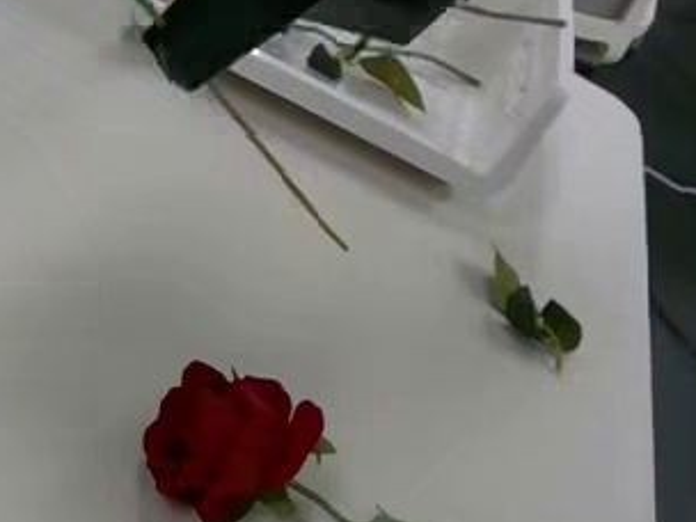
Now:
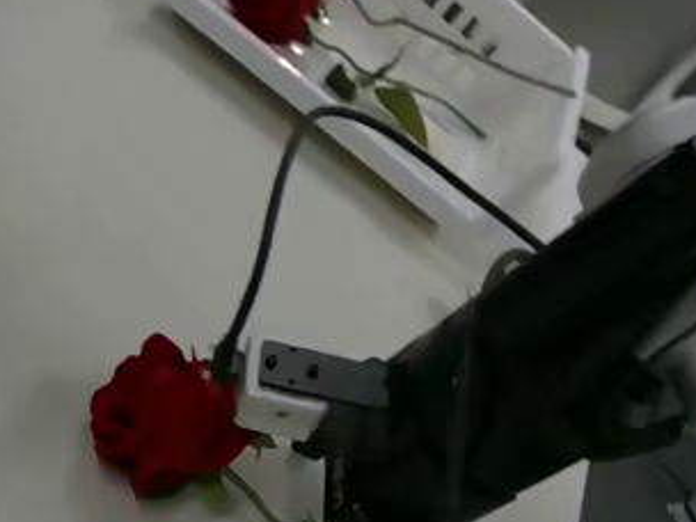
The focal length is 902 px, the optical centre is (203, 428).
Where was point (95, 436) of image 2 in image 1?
[153, 475]
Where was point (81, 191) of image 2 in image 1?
[90, 229]
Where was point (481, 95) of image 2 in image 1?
[467, 42]
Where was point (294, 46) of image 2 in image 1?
[270, 37]
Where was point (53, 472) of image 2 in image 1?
[119, 518]
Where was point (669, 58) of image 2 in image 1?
out of view
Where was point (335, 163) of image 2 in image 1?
[334, 145]
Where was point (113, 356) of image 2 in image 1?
[154, 388]
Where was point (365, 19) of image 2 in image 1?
out of view
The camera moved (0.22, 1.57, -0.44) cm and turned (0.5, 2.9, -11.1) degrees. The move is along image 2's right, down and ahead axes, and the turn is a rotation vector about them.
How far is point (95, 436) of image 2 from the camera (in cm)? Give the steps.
Match in image 1: (153, 475)
Lens distortion: small
Without the rotation = (153, 475) rotated by (-0.5, -2.9, 11.1) degrees = (98, 468)
Disparity in y = 468 - 436 = 32 px
Pixels from centre = 468 - 428 = 40 px
Depth = (focal length * move down - pixels from centre * move ahead) / disparity = (902 * 1.57 - 40 * (-0.44)) / 32 = (1416.14 - (-17.6)) / 32 = 1433.74 / 32 = 44.8 cm
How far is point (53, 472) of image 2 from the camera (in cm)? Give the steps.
Match in image 1: (119, 518)
Lens distortion: small
Without the rotation = (119, 518) rotated by (-0.5, -2.9, 11.1) degrees = (56, 504)
Disparity in y = 504 - 472 = 32 px
Pixels from centre = 504 - 428 = 76 px
Depth = (focal length * move down - pixels from centre * move ahead) / disparity = (902 * 1.57 - 76 * (-0.44)) / 32 = (1416.14 - (-33.44)) / 32 = 1449.58 / 32 = 45.3 cm
